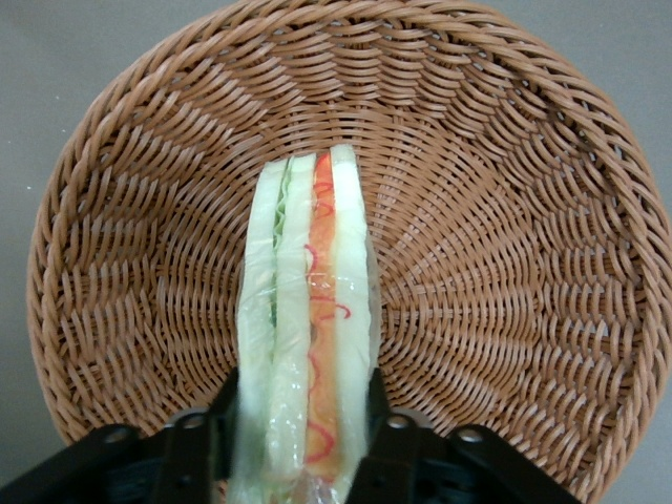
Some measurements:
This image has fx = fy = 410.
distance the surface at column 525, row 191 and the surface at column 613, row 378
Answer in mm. Around 99 mm
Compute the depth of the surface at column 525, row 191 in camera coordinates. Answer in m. Around 0.210 m
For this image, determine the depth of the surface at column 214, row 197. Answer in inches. Around 8.5 in
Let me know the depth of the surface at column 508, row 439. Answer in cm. Around 22.8 cm
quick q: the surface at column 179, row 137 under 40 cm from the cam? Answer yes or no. Yes
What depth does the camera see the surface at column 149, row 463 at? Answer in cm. Around 10.5 cm
